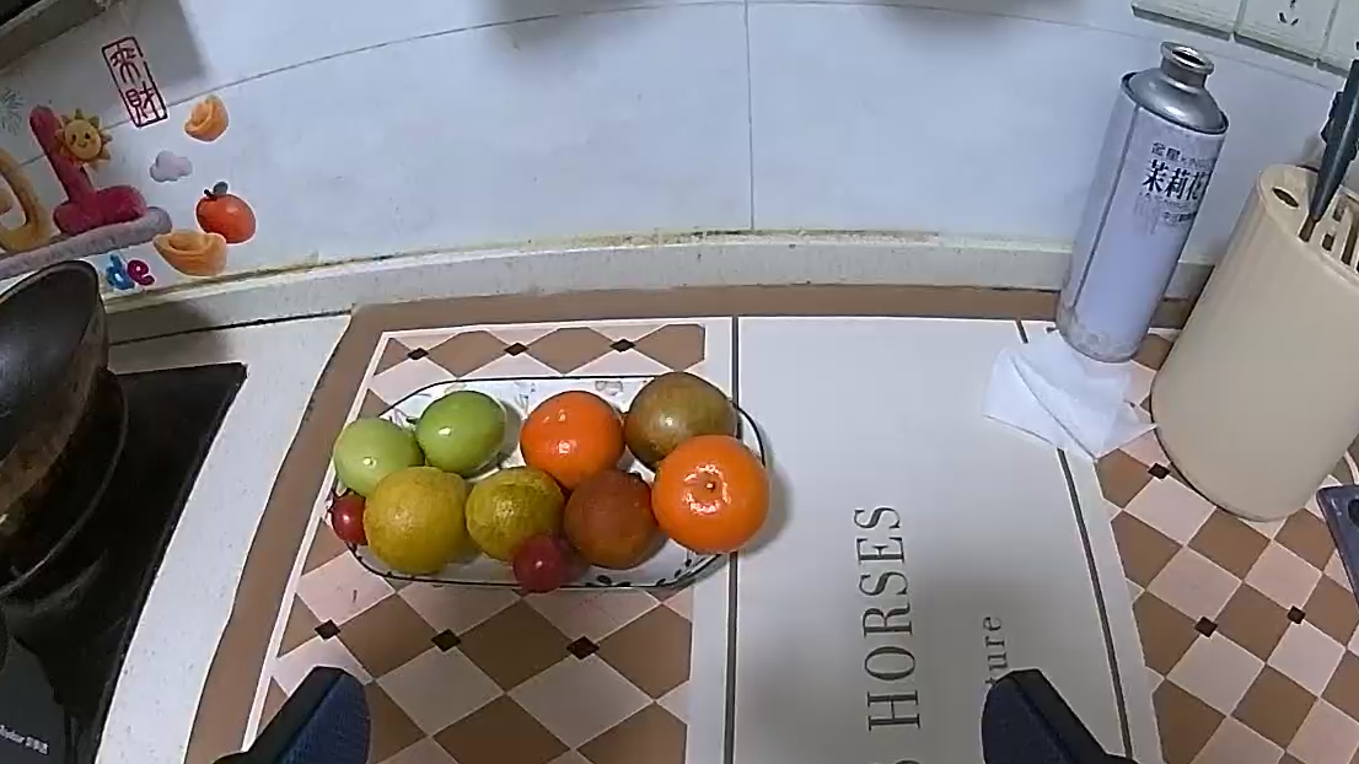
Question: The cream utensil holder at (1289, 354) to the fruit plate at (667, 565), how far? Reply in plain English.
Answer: I get 39.4 cm.

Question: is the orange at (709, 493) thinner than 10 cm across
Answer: Yep

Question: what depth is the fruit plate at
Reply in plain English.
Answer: Close to 42.8 cm.

